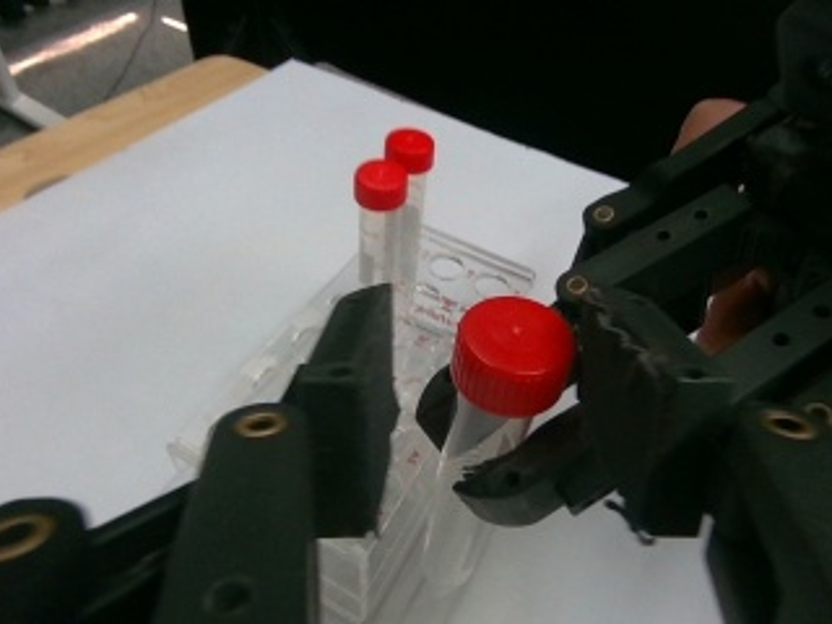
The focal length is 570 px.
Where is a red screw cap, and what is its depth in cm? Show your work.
Pixel: (380, 175)
Opposite edges: (354, 184), (406, 184)
Apparent size = 406 - 354 = 52 px
True size ≈ 2.0 cm
Depth = focal length · true size / apparent size = 570 · 2.0 / 52 = 21.9 cm
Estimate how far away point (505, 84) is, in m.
1.036
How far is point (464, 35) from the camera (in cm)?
104.1
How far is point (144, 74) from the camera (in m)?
1.715
